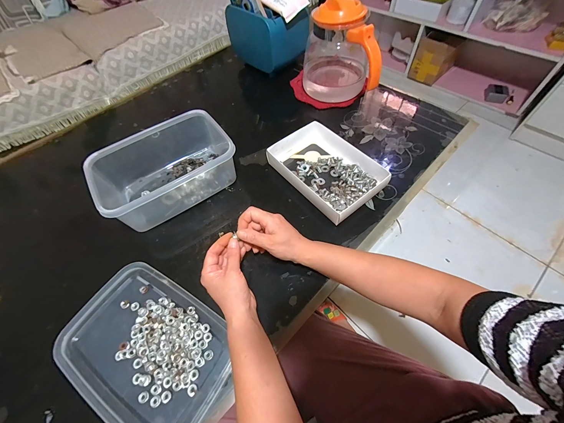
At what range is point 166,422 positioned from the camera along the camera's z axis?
310 mm

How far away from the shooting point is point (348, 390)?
0.358m

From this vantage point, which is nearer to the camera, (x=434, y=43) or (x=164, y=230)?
(x=164, y=230)

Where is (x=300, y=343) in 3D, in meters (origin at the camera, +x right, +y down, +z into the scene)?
(0.029, 0.209, 0.394)

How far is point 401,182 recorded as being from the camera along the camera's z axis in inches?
19.17

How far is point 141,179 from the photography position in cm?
51.8

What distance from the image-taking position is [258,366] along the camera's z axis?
302 mm

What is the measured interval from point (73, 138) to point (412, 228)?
2.133 metres

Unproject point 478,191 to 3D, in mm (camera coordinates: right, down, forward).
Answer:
(824, -83, 1044)

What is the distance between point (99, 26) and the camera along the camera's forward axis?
107.5 cm

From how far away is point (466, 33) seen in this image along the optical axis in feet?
3.849

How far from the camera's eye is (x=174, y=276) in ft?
1.354

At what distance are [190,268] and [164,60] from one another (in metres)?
1.053

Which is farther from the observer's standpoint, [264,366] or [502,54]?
[502,54]

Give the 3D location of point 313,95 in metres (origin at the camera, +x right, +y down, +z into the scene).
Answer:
(0.081, -0.294, 0.631)

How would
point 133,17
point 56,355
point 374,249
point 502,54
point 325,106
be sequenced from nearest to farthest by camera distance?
point 56,355 < point 325,106 < point 374,249 < point 133,17 < point 502,54

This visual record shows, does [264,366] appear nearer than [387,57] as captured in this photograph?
Yes

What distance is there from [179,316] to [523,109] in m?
1.704

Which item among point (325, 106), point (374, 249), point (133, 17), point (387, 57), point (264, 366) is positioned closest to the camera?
point (264, 366)

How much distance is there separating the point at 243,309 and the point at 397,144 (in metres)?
0.462

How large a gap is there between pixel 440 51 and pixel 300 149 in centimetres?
121.9

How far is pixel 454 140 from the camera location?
53.4cm

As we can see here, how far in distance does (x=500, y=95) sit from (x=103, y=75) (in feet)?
5.987
